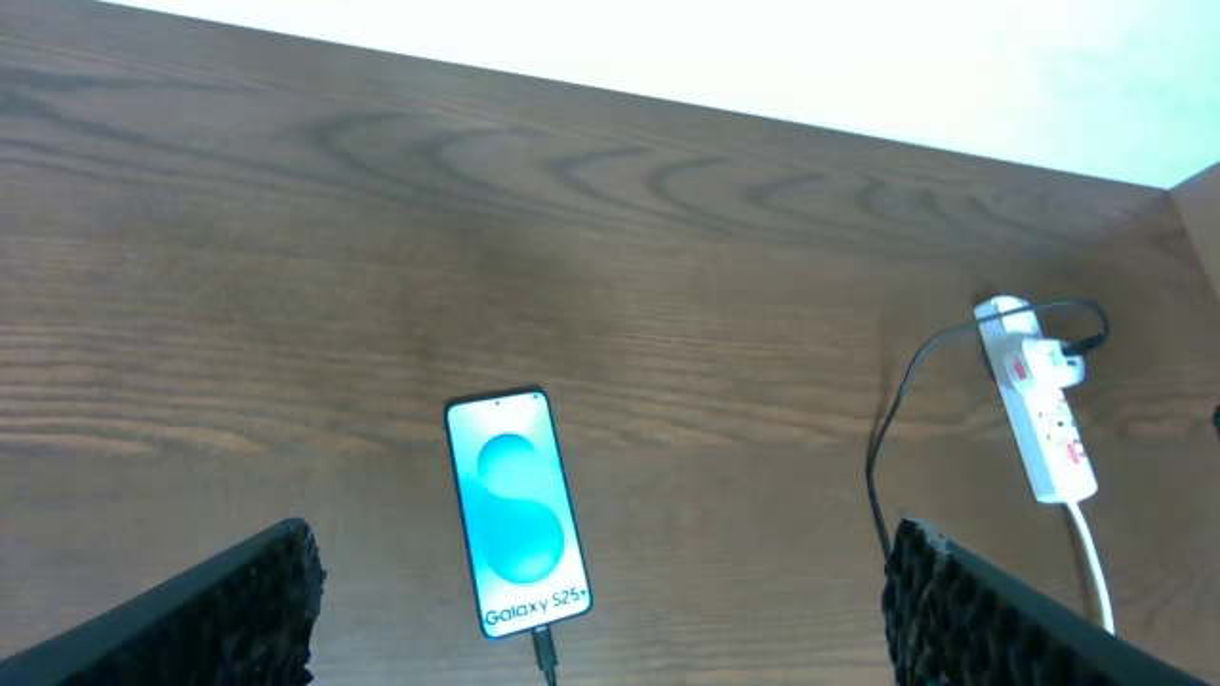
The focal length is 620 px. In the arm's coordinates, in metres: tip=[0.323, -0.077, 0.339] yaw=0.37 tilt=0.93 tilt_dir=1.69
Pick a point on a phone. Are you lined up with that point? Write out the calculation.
Phone: at (519, 521)
Going straight down, the gripper lands at: (439, 611)
Gap right in the image ≈ 0.046 m
Gap up in the image ≈ 0.057 m
Image right, in the arm's axes = (cos(yaw), sin(yaw)) = (cos(0.37), sin(0.37)) = (0.932, 0.362)
Image up, in the arm's axes = (-sin(yaw), cos(yaw)) = (-0.362, 0.932)
Move = gap right × image right + gap up × image up = 0.046 × (0.932, 0.362) + 0.057 × (-0.362, 0.932) = (0.022, 0.070) m
New position = tip + move = (0.323, -0.077) + (0.022, 0.070) = (0.345, -0.007) m
Length of the move = √(0.022² + 0.070²) = 0.073 m
Lined up (within 0.02 m)? 0.073 ≥ 0.02, so no
